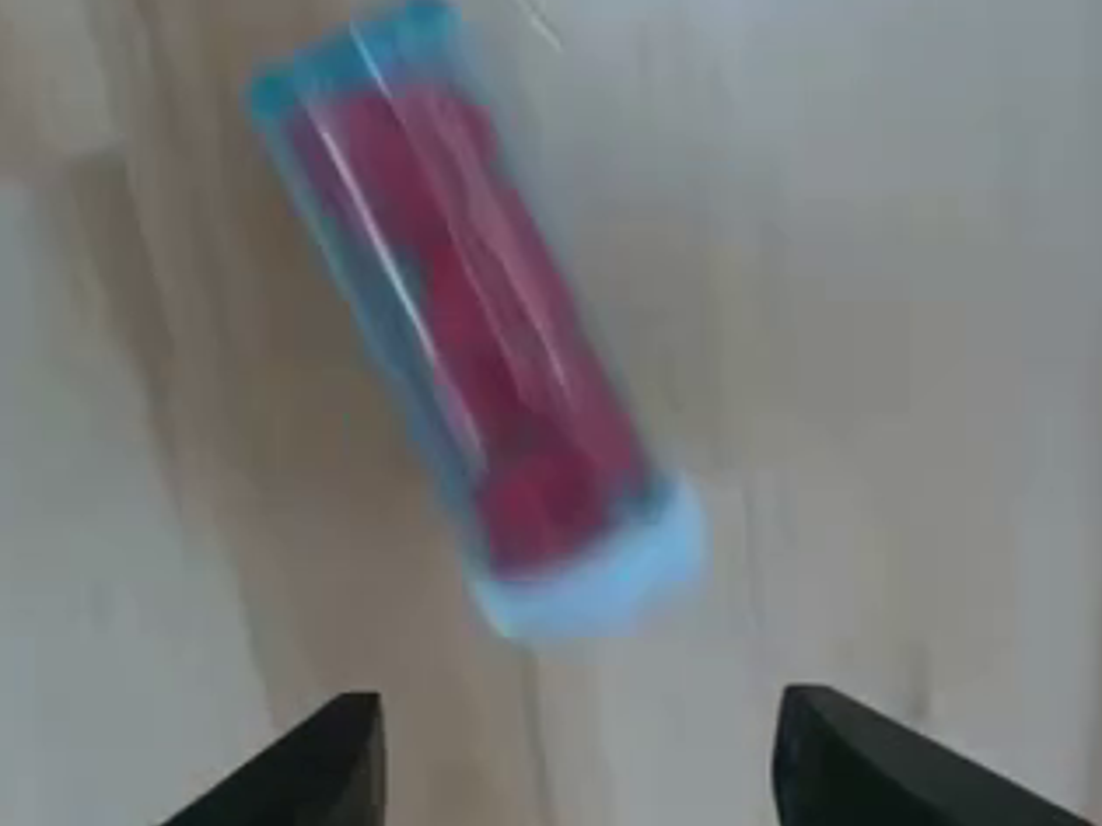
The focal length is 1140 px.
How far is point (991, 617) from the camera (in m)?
0.15
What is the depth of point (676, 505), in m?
0.14
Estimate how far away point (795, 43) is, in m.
0.12
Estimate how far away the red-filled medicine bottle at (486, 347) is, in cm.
13.4
